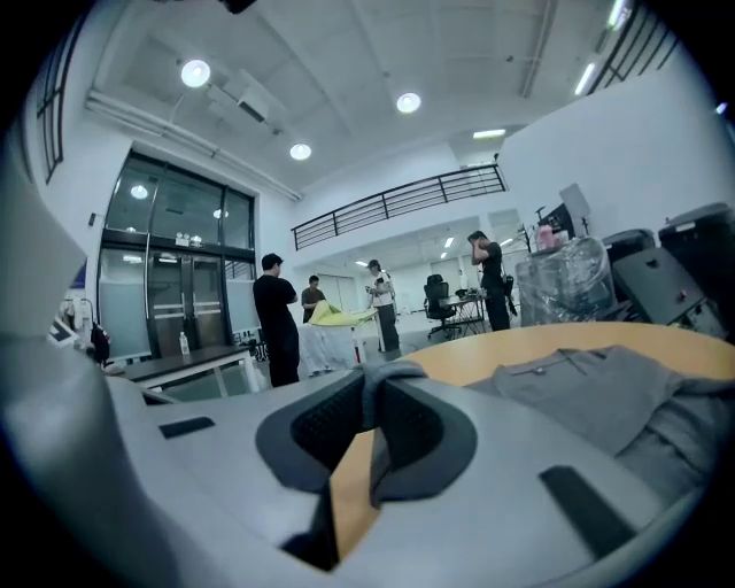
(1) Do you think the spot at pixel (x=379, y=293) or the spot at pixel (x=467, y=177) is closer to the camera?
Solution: spot at pixel (x=379, y=293)
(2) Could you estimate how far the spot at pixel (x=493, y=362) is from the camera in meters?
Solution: 0.40
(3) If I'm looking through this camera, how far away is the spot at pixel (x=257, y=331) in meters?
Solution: 4.00
